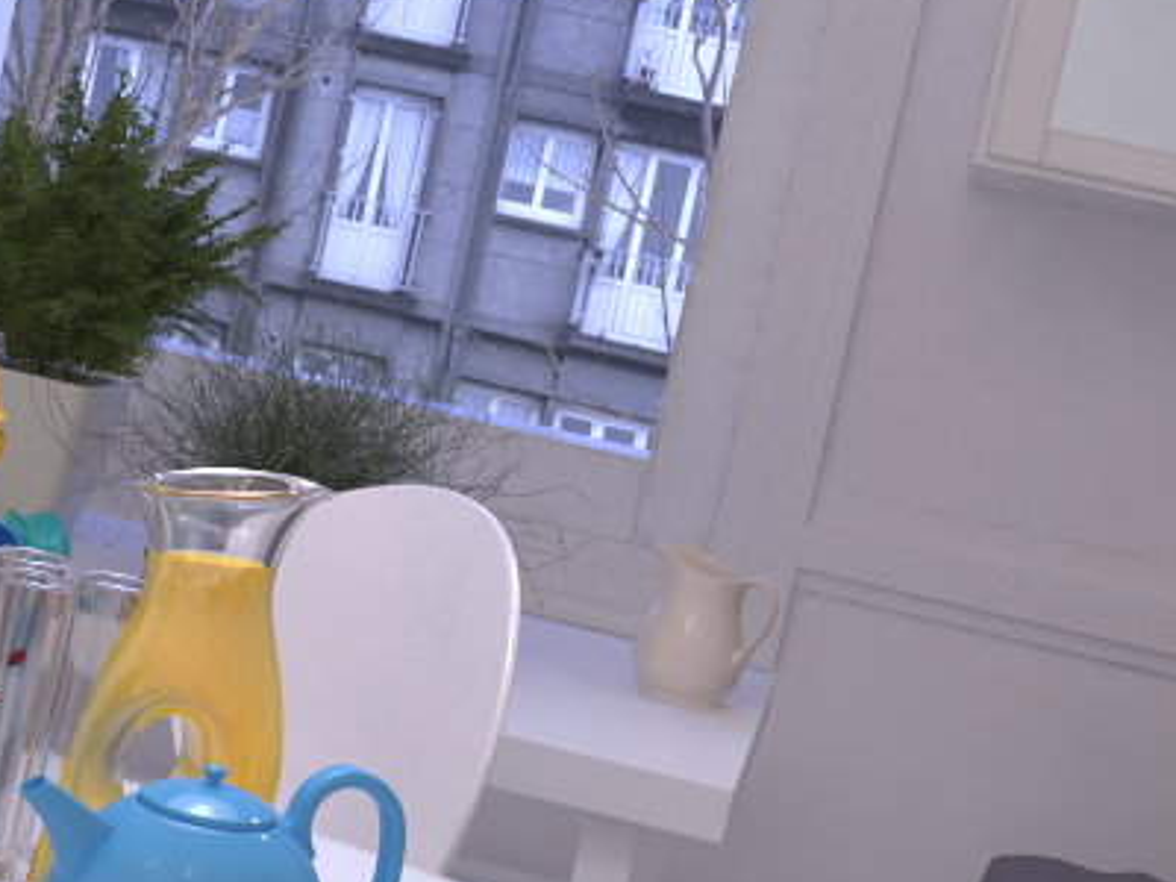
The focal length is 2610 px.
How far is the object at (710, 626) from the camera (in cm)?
270.6
